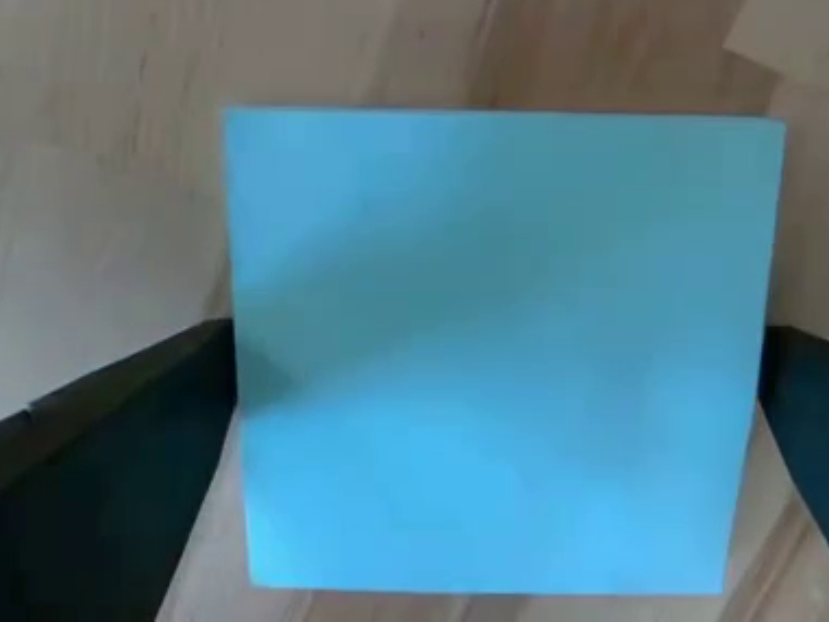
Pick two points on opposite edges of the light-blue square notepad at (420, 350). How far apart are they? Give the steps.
Real size ≈ 7.3 cm
Opposite edges: (236, 347), (760, 357)
Size in pixels = sqrt((760 - 236)^2 + (357 - 347)^2) = 524 px
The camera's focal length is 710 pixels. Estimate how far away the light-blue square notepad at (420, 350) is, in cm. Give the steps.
Depth = focal length * real size / size in pixels = 710 * 7.3 / 524 = 9.9 cm
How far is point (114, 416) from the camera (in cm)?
7.3
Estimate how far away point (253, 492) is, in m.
0.104
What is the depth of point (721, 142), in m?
0.091
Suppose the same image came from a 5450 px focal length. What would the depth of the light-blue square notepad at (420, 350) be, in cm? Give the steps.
Depth = focal length * real size / size in pixels = 5450 * 7.3 / 524 = 75.9 cm
